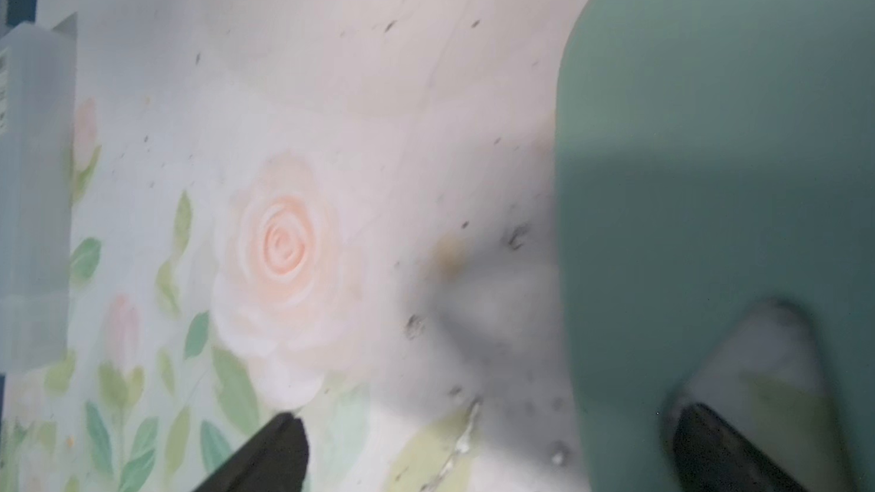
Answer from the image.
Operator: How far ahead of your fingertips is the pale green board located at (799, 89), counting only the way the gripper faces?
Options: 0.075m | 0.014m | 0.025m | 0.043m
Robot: 0.025m
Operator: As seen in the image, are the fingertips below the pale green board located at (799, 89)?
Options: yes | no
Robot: yes
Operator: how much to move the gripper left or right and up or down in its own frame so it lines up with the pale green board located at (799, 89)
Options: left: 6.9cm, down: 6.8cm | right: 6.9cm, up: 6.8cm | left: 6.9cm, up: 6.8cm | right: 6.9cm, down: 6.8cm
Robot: right: 6.9cm, up: 6.8cm
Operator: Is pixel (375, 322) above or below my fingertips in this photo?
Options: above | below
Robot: above
